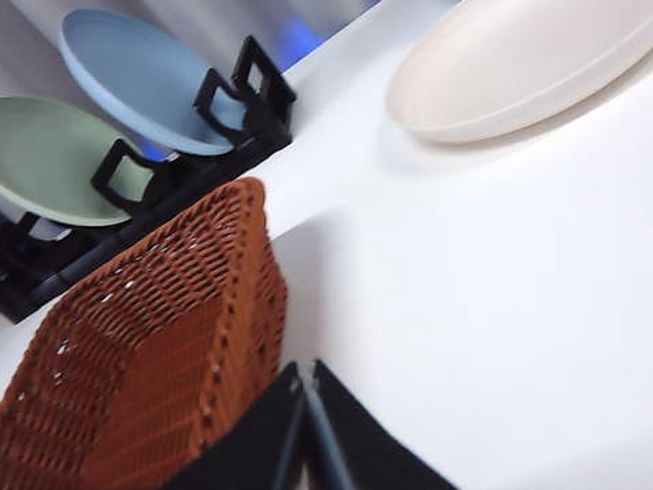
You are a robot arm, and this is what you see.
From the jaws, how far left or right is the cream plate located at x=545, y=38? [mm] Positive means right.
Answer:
+153
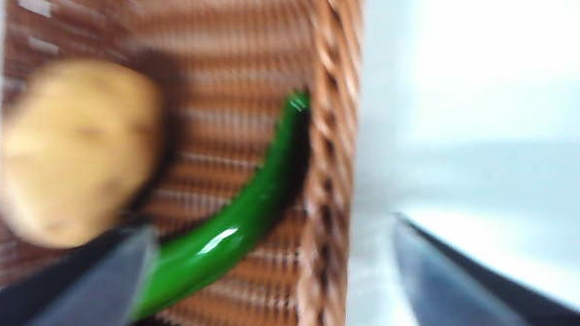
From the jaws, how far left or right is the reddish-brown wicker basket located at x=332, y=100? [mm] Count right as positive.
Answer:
+18
